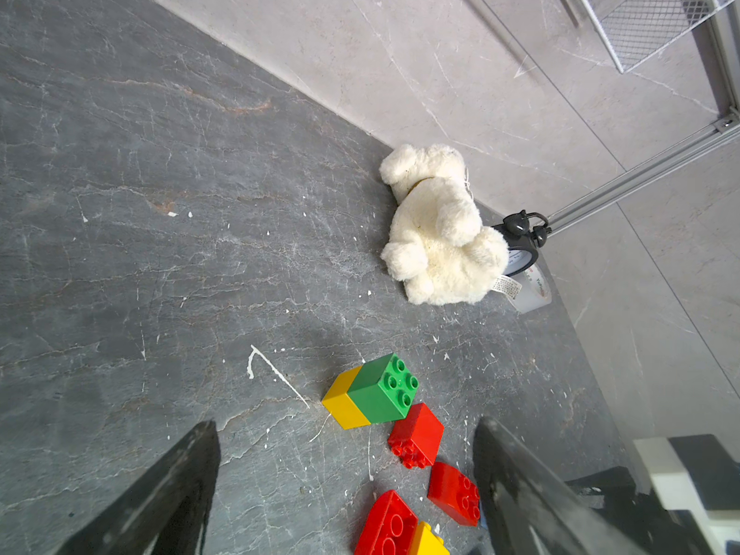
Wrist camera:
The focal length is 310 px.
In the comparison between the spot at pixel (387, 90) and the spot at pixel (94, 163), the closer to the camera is the spot at pixel (94, 163).
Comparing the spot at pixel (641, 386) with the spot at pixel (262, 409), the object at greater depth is the spot at pixel (641, 386).
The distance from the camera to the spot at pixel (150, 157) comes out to 263 mm.
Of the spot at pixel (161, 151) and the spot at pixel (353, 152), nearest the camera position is the spot at pixel (161, 151).
